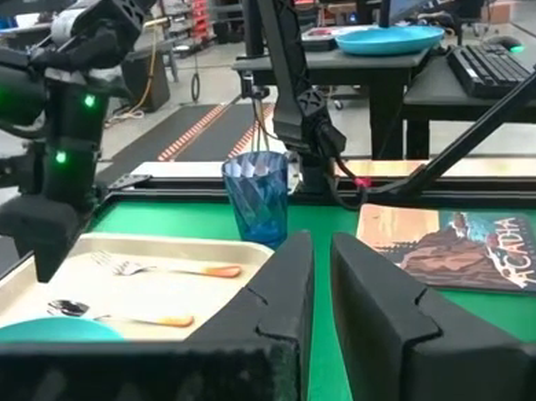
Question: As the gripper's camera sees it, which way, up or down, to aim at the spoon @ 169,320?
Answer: Down.

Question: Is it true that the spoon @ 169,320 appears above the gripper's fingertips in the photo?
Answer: No.

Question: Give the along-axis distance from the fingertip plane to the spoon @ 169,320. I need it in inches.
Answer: Approx. 12.2 inches.

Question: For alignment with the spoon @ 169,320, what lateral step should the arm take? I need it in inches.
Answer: 5.3 inches to the left.

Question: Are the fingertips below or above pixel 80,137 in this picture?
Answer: Below.

